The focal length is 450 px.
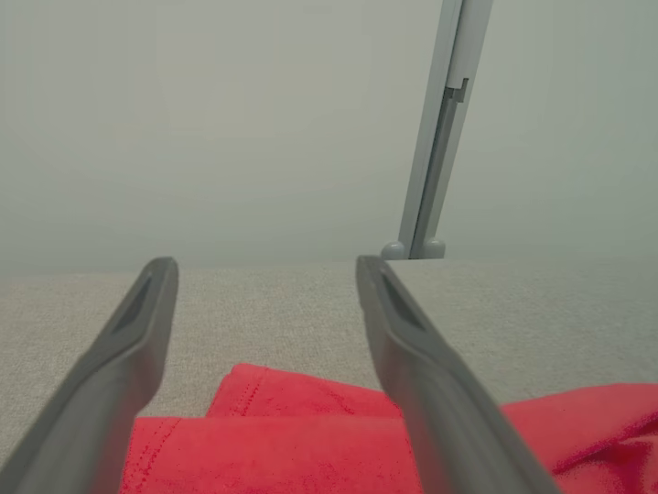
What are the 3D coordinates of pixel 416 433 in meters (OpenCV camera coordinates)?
(0.014, 0.031, 0.077)

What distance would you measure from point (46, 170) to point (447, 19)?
0.58m

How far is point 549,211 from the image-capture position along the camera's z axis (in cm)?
83.1

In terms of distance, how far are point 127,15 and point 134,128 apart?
0.14m

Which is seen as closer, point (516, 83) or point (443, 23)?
point (443, 23)

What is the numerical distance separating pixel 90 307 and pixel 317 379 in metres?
0.19

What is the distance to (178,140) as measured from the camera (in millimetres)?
589

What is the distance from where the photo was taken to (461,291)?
400mm

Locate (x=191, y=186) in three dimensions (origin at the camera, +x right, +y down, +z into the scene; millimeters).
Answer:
(-196, -86, 624)

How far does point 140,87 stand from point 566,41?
0.61 metres

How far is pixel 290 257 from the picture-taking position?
725 mm

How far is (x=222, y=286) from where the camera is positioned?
374 mm

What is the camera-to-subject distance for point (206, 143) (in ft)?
1.97

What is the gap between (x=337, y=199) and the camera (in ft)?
2.31

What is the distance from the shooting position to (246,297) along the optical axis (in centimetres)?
35.9

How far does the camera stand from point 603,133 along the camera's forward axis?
78.0cm

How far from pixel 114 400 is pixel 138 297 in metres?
0.02

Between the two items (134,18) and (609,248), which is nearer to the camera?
(134,18)

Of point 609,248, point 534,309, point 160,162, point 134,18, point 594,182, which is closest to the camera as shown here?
point 534,309

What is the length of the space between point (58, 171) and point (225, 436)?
52.2cm

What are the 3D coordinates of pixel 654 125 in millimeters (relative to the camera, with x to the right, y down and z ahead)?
(540, -203, 797)

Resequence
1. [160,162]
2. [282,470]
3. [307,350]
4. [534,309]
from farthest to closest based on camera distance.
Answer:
[160,162]
[534,309]
[307,350]
[282,470]
